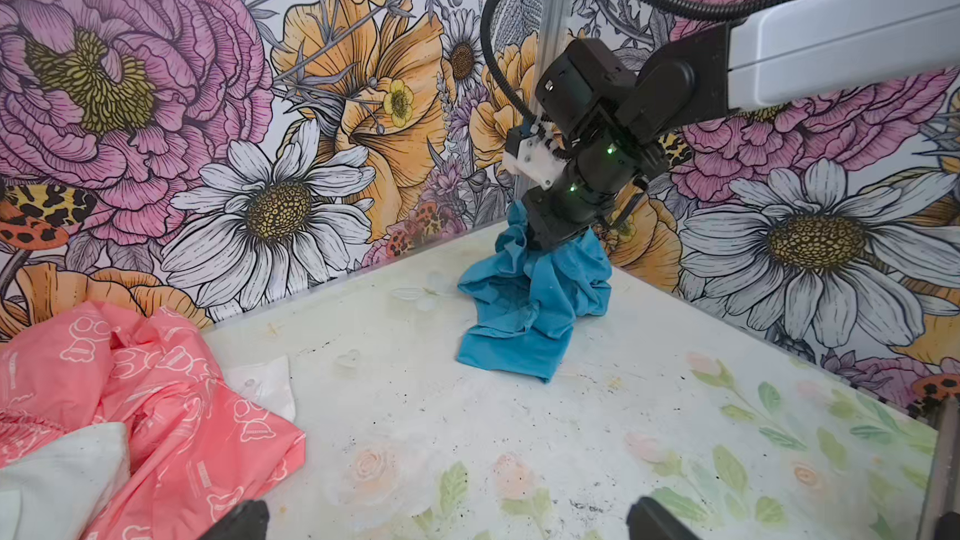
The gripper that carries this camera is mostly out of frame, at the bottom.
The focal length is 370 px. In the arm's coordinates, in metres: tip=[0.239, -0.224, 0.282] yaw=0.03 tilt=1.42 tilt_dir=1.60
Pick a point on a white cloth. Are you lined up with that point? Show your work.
White cloth: pixel (16, 508)
Where the gripper would land if it went straight down: below the picture
Offset right in the picture ~ -0.288 m
Offset up in the picture ~ 0.089 m
Picture right, in the arm's axes = (cos(yaw), sin(yaw)) = (cos(0.03), sin(0.03)) = (1.000, 0.030)
Picture up, in the arm's axes = (-sin(yaw), cos(yaw)) = (-0.030, 1.000)
Move = offset right * picture right + offset up * picture up = -0.288 * (1.000, 0.030) + 0.089 * (-0.030, 1.000) = (-0.291, 0.080) m
Goal = tip + move = (0.239, -0.224) + (-0.291, 0.080) = (-0.052, -0.144) m
Length of the move = sqrt((-0.291)**2 + 0.080**2) = 0.302 m
Lined up (within 0.02 m)? 0.302 >= 0.02, so no
